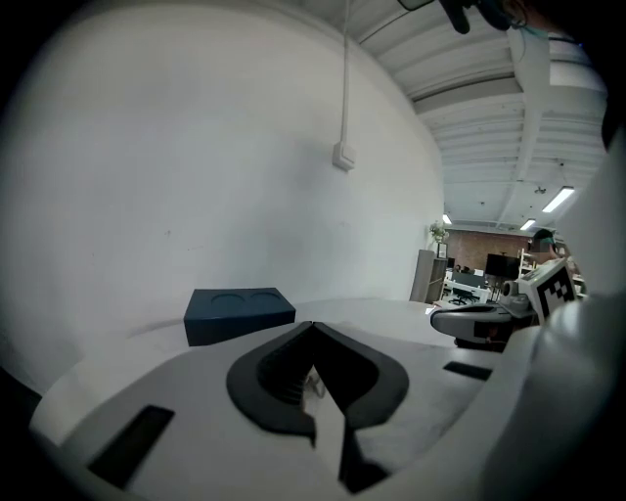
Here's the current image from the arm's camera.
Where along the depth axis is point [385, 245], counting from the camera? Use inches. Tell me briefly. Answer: From the viewpoint of this photo, point [385, 245] is 31.1 inches away.
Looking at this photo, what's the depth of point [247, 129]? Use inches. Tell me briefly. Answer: From the viewpoint of this photo, point [247, 129] is 13.4 inches away.
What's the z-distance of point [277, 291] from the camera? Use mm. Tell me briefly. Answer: Point [277, 291] lies at roughly 435 millimeters from the camera.
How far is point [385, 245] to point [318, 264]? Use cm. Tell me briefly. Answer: Point [318, 264] lies at a distance from point [385, 245] of about 47.4 centimeters.
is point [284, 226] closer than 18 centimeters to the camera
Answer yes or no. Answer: No.
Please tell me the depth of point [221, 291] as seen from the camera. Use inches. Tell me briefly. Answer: Point [221, 291] sits 14.2 inches from the camera.
